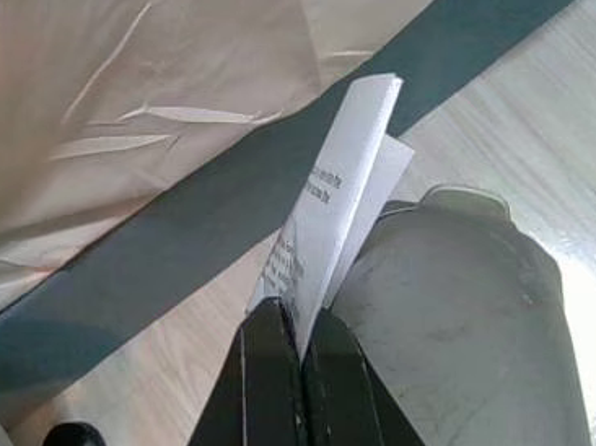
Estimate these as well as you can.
1. So is the creased cream bedsheet near (36,44) further from the camera than 580 millimetres, would you say?
No
2. Distance between the creased cream bedsheet near (36,44) and the spot at (557,189) please
Measure in mm. Write numbers in words.
Four hundred seventy-three millimetres
3. Is the spot at (445,332) farther from the camera than the spot at (98,251)?
No
4. What's the range from the camera to the spot at (217,253) in mm? Write numbers in words.
Five hundred sixty-eight millimetres
5. Is the spot at (479,375) less than 200 millimetres from the camera?
Yes
6. At what distance from the camera does the spot at (83,209) appear in mm? Write numbers in words.
Three hundred sixty-five millimetres
7. does the spot at (557,189) exceed 800 millimetres in distance from the camera
No
8. Depth reading at the spot at (297,212) in mm? Write numbers in words.
One hundred eleven millimetres
